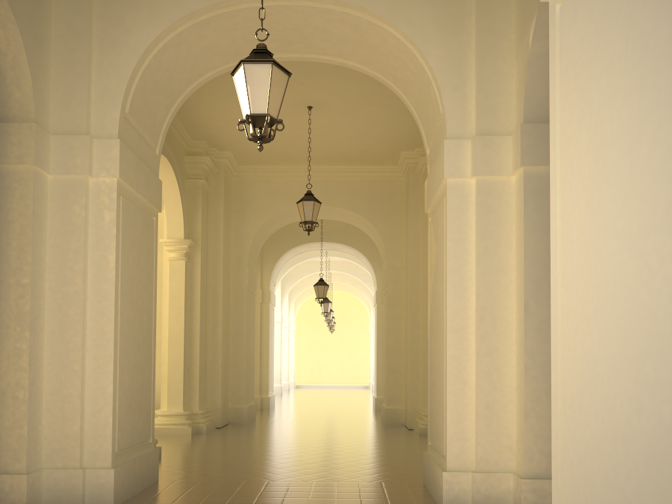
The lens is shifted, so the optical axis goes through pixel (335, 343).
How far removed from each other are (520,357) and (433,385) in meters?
1.43

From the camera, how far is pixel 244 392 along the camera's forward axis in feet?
48.2

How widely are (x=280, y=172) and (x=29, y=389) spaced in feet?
33.8

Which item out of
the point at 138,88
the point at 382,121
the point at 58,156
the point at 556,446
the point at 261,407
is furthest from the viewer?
the point at 261,407

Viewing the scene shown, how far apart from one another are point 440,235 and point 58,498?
5069mm

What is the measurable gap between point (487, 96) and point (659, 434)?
512 cm

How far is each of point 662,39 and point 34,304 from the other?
582cm

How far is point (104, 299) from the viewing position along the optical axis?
20.5ft

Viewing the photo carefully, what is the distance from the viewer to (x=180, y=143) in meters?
12.6

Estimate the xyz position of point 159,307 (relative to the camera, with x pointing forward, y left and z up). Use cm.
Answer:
(1932, 595, 122)

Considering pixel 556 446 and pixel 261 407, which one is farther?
pixel 261 407

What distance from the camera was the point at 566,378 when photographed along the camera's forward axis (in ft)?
9.39

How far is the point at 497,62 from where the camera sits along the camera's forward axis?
618cm

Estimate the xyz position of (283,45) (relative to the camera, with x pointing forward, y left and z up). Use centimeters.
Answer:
(735, 67, 381)

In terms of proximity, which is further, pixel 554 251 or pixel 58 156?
pixel 58 156

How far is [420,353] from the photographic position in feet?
44.8

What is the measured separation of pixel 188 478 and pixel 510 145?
5728 millimetres

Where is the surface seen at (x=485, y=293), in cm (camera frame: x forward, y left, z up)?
(609, -159, 54)

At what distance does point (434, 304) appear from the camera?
702 cm

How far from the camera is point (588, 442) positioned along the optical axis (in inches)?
102

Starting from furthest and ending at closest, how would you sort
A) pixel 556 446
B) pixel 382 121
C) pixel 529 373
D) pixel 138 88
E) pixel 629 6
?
pixel 382 121
pixel 138 88
pixel 529 373
pixel 556 446
pixel 629 6

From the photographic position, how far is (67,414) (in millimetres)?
6108

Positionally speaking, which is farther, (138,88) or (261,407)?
(261,407)
